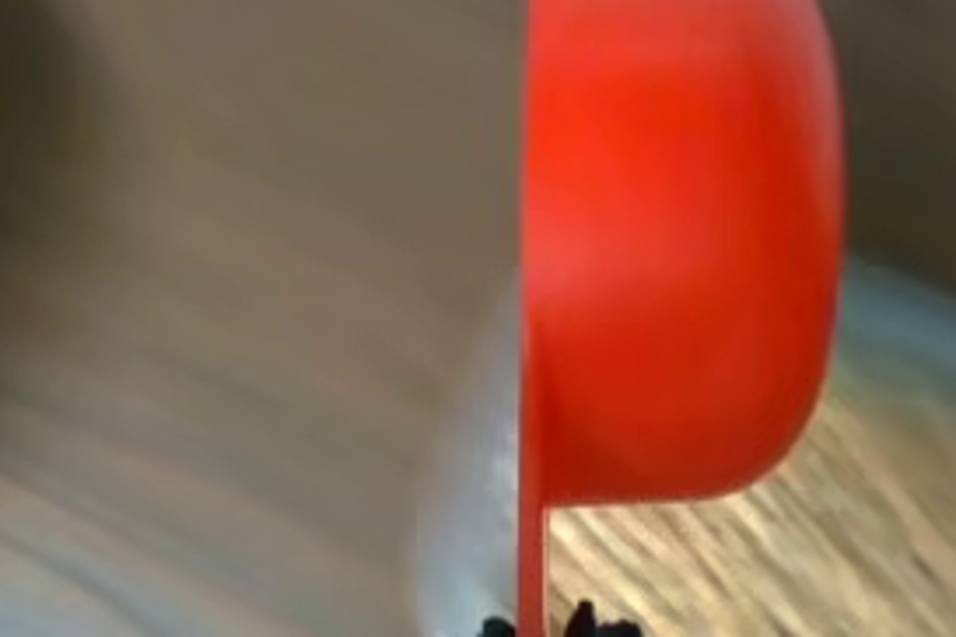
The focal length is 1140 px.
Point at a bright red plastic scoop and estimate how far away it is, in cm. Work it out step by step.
Location: (681, 131)
Edge pixels: (525, 321), (833, 324)
Apparent span = √((833 − 525)² + (324 − 321)²) = 308 px
True span ≈ 2.8 cm
Distance = focal length × true span / apparent span = 1140 × 2.8 / 308 = 10.4 cm
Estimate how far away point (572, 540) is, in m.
0.25
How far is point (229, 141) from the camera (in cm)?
30.2
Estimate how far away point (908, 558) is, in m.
0.26
